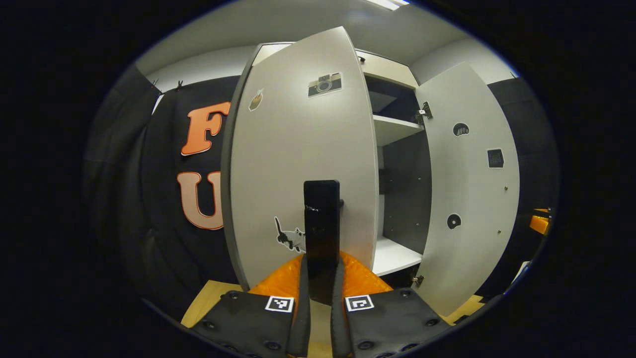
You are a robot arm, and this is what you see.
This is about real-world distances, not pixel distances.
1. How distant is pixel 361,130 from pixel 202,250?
759 millimeters.
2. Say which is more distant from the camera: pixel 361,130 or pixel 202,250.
Pixel 202,250.
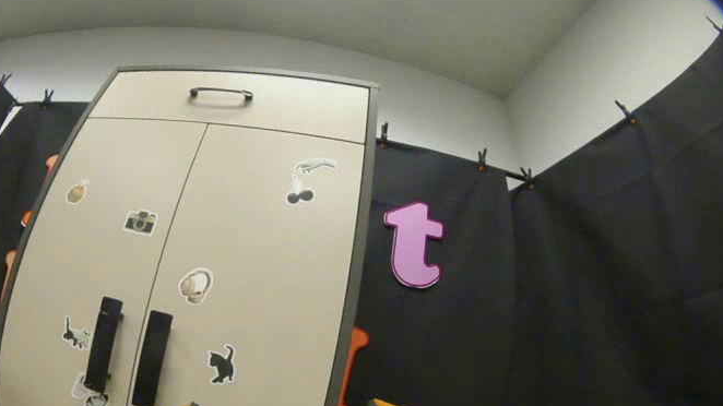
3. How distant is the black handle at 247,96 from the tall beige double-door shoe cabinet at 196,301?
385 millimeters.
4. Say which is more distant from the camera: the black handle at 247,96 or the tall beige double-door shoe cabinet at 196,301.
The black handle.
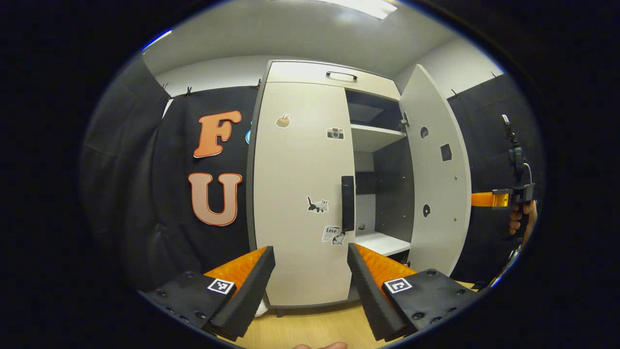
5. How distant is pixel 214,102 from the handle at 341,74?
831 millimeters.
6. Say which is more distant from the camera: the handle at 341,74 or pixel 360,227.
Pixel 360,227.
